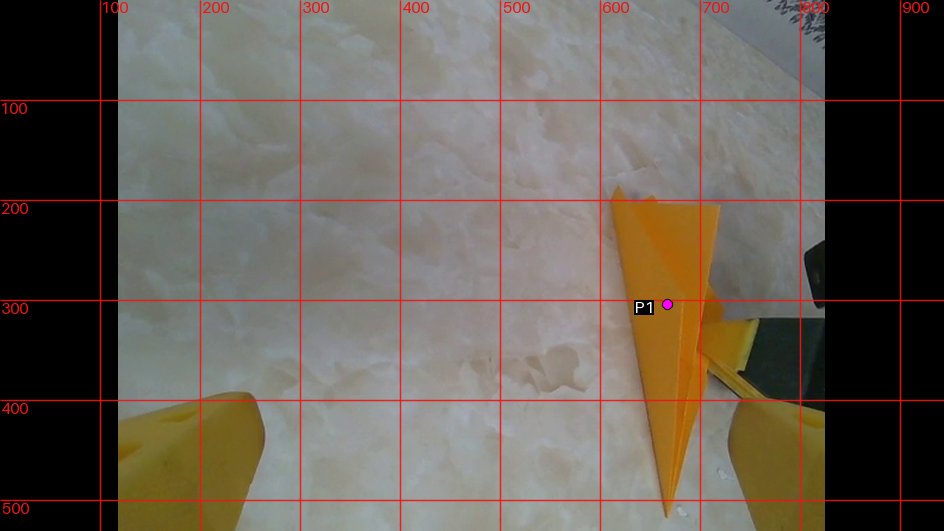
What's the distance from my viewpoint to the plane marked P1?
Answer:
29.0 centimeters
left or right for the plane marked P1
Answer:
right
